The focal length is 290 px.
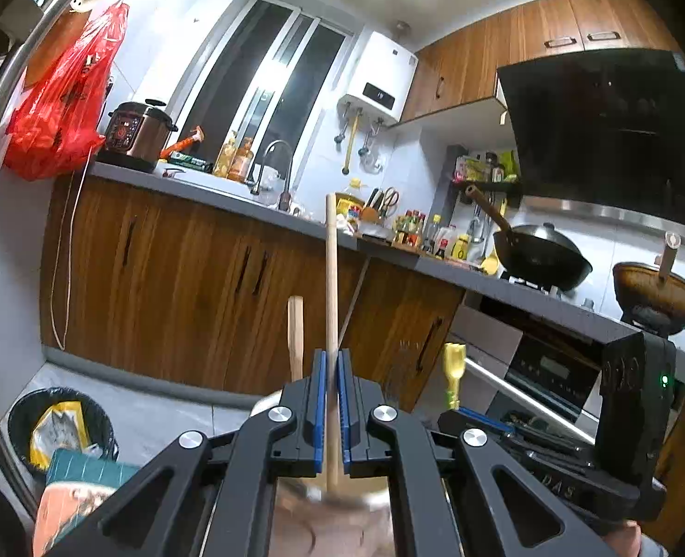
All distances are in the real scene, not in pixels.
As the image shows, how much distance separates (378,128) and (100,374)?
1.871m

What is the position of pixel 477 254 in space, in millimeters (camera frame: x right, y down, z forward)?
(651, -118, 1265)

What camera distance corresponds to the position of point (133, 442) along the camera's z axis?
0.601 metres

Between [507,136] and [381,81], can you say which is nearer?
[507,136]

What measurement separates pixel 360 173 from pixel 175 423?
1536mm

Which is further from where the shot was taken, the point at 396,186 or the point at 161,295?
the point at 396,186

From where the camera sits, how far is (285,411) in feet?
0.258

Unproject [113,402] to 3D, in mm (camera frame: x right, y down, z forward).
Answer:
(-816, 435, 700)

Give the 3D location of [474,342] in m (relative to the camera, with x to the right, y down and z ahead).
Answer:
(0.304, 0.144, 0.595)

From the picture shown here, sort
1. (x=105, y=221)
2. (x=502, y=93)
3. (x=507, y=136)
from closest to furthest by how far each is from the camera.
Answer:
(x=105, y=221)
(x=502, y=93)
(x=507, y=136)

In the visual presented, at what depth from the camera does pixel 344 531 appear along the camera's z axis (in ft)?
0.278

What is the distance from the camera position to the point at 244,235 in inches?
34.72

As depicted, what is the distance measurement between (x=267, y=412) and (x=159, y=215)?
2.952 ft

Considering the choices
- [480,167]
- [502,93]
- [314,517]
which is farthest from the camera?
[480,167]

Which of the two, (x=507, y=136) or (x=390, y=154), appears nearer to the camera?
(x=507, y=136)

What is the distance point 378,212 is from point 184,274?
1.014 m

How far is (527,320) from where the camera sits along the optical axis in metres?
0.500

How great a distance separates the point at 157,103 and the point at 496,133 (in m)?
1.483

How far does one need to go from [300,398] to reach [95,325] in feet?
3.472

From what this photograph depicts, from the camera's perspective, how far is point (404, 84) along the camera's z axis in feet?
4.602

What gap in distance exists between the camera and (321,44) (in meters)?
1.440

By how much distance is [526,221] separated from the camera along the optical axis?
3.513ft

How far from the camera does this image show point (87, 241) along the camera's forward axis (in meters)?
0.648
